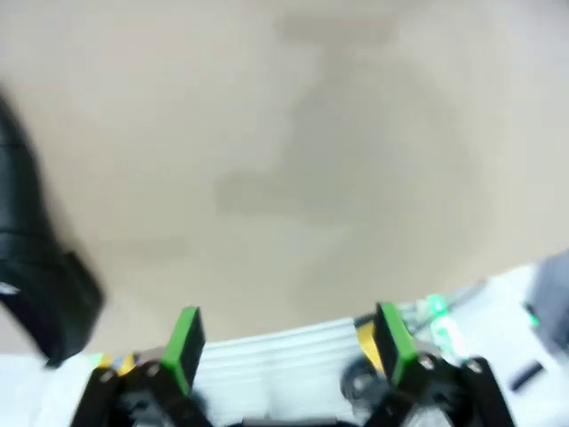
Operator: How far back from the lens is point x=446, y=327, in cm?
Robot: Depth: 46.5 cm.
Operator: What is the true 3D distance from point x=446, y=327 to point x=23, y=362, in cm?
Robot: My estimate is 85.4 cm.
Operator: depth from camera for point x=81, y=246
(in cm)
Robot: Maybe 27.2 cm.
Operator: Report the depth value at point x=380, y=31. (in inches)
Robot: Maybe 7.6 in.
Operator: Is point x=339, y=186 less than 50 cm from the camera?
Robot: yep
